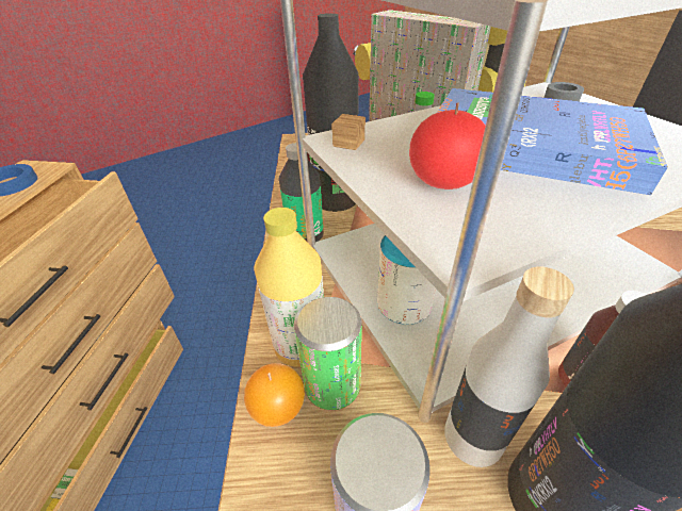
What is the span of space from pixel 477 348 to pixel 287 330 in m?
0.20

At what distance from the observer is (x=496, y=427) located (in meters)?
0.32

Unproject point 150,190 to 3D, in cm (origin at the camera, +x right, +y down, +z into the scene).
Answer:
(-123.7, -42.6, 243.6)

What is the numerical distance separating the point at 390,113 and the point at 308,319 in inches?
20.58

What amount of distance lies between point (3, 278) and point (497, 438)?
0.86 metres

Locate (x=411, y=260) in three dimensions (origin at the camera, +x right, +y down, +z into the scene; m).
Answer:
(0.062, 0.004, 0.325)

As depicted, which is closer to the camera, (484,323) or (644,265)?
(484,323)

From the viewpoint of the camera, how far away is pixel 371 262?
58.2 cm

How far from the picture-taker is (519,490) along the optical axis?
332mm

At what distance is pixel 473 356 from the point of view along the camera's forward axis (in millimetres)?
304

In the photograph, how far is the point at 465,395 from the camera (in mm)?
325

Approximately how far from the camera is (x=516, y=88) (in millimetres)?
176

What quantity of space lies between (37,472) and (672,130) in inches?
50.90

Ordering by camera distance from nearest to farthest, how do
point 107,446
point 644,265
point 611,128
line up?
1. point 611,128
2. point 644,265
3. point 107,446

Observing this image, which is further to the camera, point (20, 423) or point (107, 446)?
point (107, 446)

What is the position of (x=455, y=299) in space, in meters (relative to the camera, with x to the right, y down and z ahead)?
(0.084, 0.032, 0.275)

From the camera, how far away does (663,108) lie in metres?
0.90

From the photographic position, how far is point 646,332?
0.20 metres

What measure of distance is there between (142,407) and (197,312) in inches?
18.34

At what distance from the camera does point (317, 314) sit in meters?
0.37

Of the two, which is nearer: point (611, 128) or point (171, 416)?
point (611, 128)

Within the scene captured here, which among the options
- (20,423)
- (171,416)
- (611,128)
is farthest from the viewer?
(171,416)

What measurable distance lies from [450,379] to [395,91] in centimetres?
52.7
